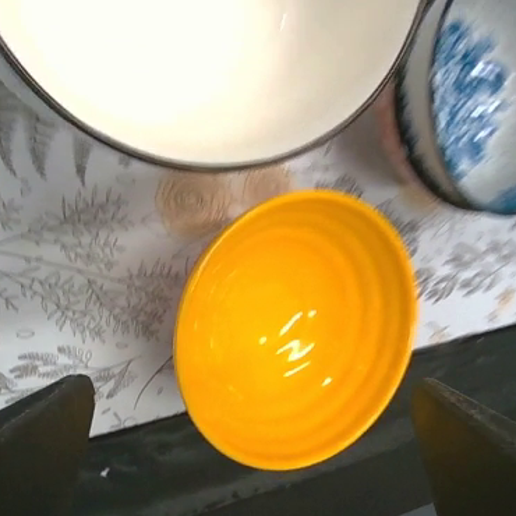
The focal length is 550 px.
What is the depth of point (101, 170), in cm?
26.1
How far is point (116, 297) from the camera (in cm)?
27.8
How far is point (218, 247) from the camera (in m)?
0.21
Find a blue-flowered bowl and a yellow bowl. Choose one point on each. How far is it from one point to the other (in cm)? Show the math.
Blue-flowered bowl: pixel (491, 96), depth ≈ 30.1 cm
Yellow bowl: pixel (296, 321), depth ≈ 28.0 cm
Gap across the image ≈ 16.7 cm
Depth gap = 30.1 − 28.0 = 2.1 cm
Straight-line distance = √(gap across the image² + depth gap²) = √(16.7² + 2.1²) = 16.8 cm
